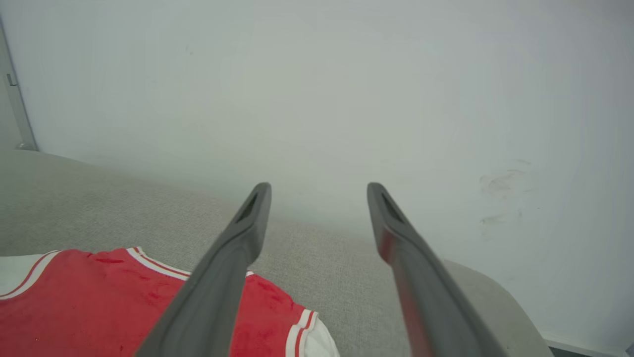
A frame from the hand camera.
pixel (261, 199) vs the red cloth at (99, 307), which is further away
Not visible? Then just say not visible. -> My answer is the red cloth at (99, 307).
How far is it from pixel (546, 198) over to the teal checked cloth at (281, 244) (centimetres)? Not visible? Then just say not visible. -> not visible
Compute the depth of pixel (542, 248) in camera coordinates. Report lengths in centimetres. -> It's roughly 55.3 centimeters from the lens.
